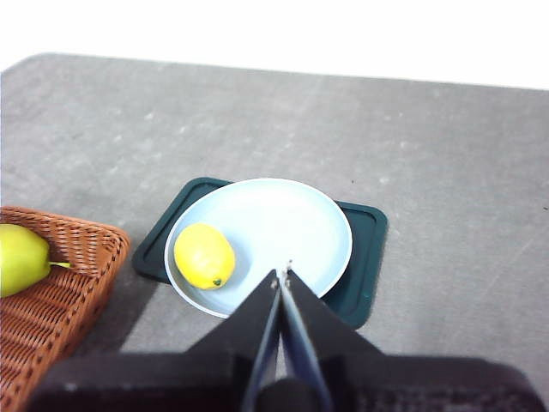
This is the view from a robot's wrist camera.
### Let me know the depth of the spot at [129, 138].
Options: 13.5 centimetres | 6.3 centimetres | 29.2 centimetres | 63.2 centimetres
63.2 centimetres

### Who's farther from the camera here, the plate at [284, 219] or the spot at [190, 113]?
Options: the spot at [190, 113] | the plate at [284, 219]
the spot at [190, 113]

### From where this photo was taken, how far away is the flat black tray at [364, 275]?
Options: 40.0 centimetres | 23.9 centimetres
40.0 centimetres

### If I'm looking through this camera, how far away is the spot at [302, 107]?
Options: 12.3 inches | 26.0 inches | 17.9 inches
26.0 inches

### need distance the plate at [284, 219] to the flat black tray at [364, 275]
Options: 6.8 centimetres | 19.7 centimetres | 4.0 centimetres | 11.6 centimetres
11.6 centimetres

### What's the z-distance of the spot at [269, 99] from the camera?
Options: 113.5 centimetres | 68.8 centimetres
68.8 centimetres

